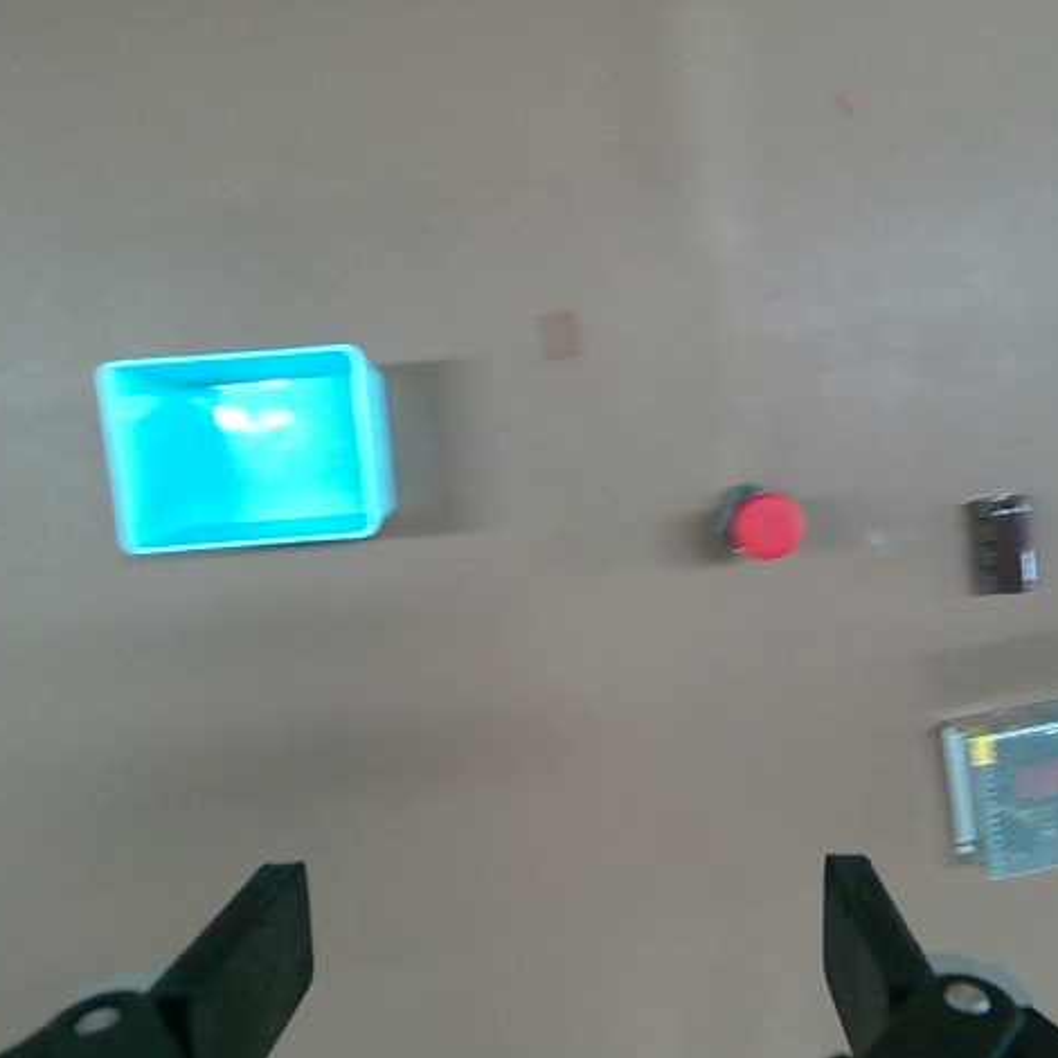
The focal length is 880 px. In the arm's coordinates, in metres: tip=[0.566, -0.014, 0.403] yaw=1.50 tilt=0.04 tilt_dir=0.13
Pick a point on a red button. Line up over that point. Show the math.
Red button: pixel (766, 530)
Where the gripper would land: (606, 564)
Error right in the picture ~ 0.093 m
Error up in the picture ~ 0.029 m
Picture right, in the arm's axes = (cos(yaw), sin(yaw)) = (cos(1.50), sin(1.50)) = (0.071, 0.997)
Picture up, in the arm's axes = (-sin(yaw), cos(yaw)) = (-0.997, 0.071)
Move = error right * picture right + error up * picture up = 0.093 * (0.071, 0.997) + 0.029 * (-0.997, 0.071) = (-0.022, 0.095) m
Goal = tip + move = (0.566, -0.014) + (-0.022, 0.095) = (0.544, 0.081) m
Length of the move = sqrt((-0.022)**2 + 0.095**2) = 0.098 m
Already lined up (within 0.02 m)? 0.098 >= 0.02, so no
